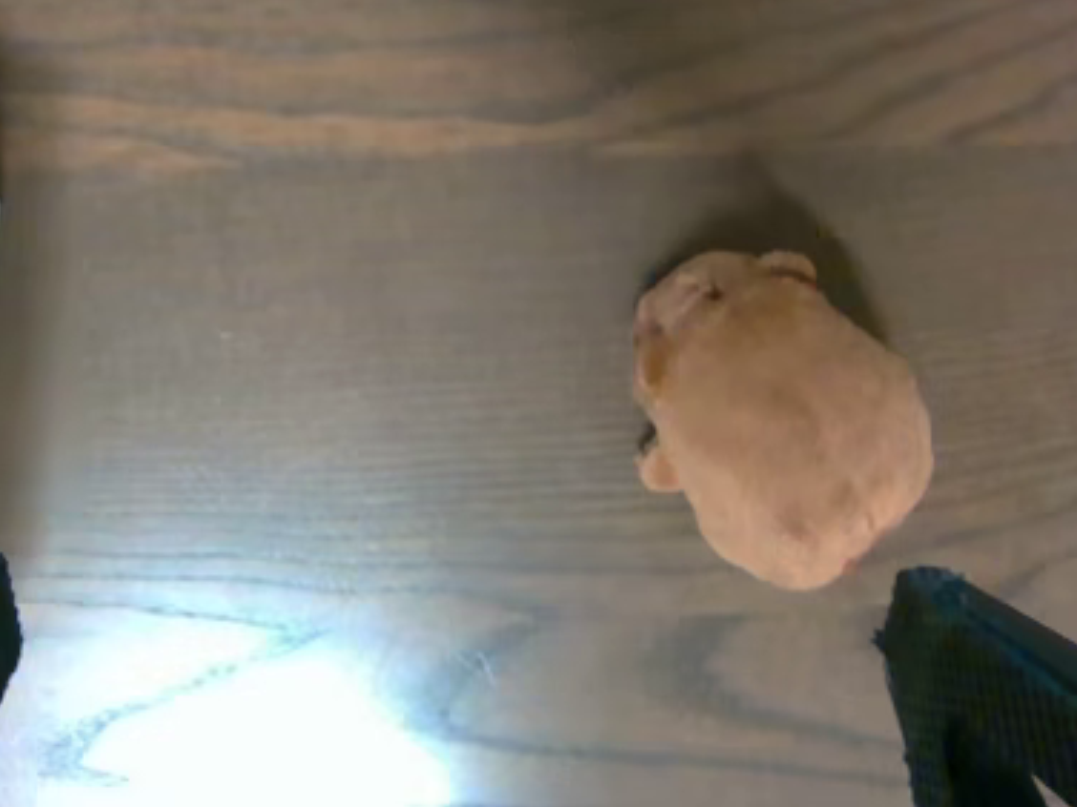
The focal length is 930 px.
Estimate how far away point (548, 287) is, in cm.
36.6
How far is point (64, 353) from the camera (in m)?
0.36
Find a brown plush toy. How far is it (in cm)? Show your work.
Position in the image: (777, 396)
Endpoints: (652, 293), (880, 534)
Size in pixels = sqrt((880 - 652)^2 + (534 - 293)^2) = 332 px
Actual size: about 10.5 cm
Depth = focal length * actual size / size in pixels = 930 * 10.5 / 332 = 29.4 cm
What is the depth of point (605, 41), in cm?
37.6
